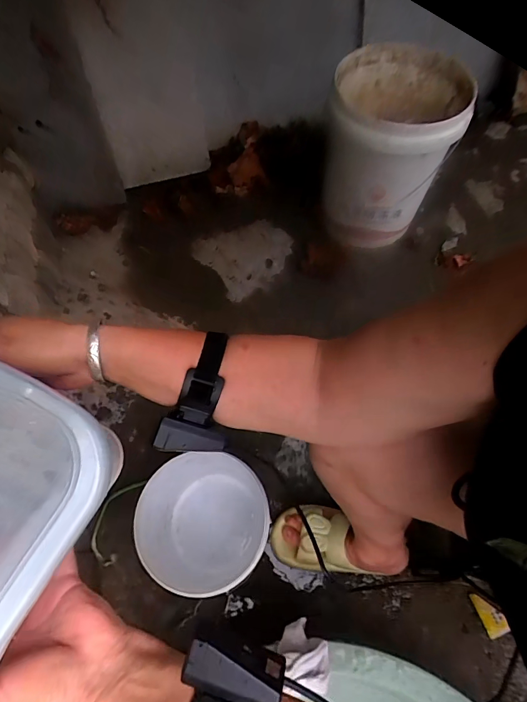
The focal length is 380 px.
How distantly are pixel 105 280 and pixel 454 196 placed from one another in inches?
39.27

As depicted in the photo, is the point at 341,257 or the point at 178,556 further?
the point at 341,257

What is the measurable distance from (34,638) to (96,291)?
33.67 inches

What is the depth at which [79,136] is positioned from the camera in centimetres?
90.6

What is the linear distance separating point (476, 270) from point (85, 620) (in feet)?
1.31

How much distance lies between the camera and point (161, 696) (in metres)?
0.27

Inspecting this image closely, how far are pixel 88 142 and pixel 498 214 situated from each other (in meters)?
1.07

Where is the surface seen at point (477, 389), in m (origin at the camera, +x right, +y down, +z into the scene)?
(0.147, 0.026, 0.261)

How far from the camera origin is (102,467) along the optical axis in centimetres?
26.8

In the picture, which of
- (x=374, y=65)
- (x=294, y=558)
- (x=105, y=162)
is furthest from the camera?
(x=105, y=162)

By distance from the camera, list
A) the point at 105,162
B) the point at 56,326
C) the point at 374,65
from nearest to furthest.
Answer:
the point at 56,326 → the point at 374,65 → the point at 105,162

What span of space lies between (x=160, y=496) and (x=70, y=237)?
74.4cm

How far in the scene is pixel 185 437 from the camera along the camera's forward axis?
0.36 m

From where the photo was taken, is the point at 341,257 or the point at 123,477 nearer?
the point at 123,477

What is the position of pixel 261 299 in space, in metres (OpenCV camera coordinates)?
(-0.005, -0.137, 1.002)

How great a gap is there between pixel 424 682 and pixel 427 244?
0.92 metres

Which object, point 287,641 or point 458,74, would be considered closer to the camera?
point 287,641

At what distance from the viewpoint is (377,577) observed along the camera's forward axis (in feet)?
2.37

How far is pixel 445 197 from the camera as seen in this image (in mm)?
1076

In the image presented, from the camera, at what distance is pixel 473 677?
2.144 feet

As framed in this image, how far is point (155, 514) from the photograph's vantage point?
739 millimetres

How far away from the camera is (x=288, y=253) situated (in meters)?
1.02

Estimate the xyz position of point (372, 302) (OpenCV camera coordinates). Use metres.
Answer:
(0.291, -0.129, 1.022)
